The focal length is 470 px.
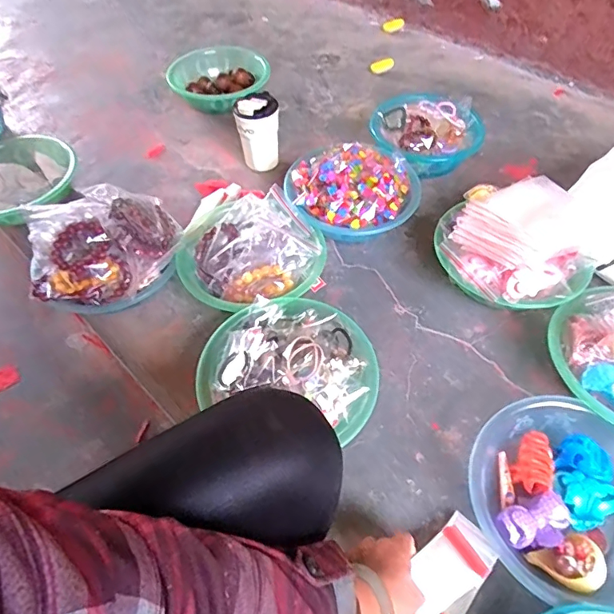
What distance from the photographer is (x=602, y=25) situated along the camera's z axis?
3.451 feet

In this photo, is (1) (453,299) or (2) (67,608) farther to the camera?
(1) (453,299)

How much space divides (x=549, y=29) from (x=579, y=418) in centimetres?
97.4

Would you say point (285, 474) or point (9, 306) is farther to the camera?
point (9, 306)

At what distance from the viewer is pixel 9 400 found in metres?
0.929

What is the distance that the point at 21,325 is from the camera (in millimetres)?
1019

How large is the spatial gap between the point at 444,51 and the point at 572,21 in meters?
0.311

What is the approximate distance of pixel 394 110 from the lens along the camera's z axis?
974 millimetres

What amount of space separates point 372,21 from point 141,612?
165.0 centimetres

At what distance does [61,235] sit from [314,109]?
671mm

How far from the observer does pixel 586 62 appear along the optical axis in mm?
1107

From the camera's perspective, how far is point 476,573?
1.774 feet

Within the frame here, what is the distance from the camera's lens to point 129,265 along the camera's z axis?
0.736 metres

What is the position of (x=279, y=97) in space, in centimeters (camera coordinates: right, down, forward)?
(-6.7, -50.8, 114.4)

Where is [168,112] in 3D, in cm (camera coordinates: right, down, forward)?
(-32.8, -46.1, 111.8)

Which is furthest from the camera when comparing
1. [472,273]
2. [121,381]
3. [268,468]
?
[121,381]

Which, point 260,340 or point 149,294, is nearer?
point 260,340

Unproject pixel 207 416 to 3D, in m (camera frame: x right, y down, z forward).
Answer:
(-0.087, 0.096, 0.413)

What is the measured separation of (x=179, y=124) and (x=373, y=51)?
0.563 m

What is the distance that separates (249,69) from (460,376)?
0.887 m

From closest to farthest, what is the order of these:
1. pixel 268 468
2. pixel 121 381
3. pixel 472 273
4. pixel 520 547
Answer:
pixel 268 468
pixel 520 547
pixel 472 273
pixel 121 381

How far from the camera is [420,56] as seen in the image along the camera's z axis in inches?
50.24

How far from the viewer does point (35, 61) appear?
131.3cm
